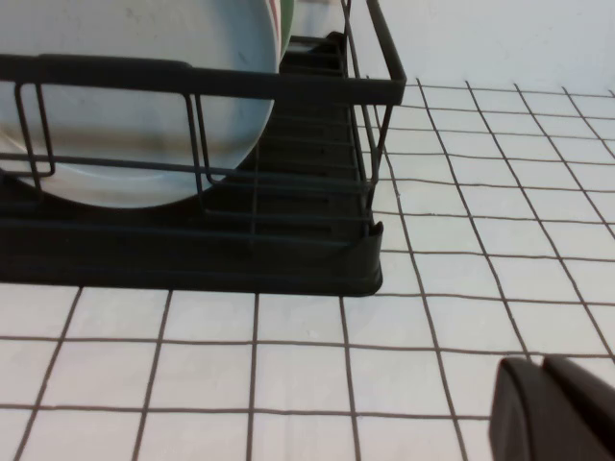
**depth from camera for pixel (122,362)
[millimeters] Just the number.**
313

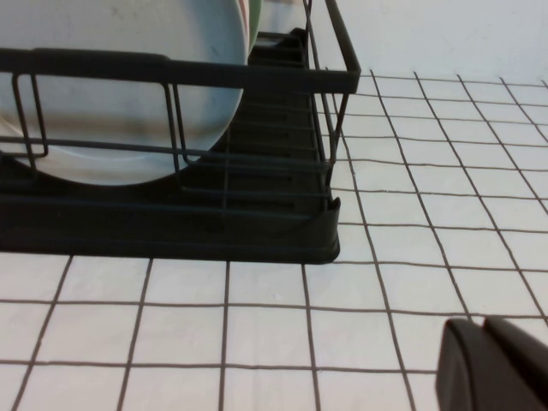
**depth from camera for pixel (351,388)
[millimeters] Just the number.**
295

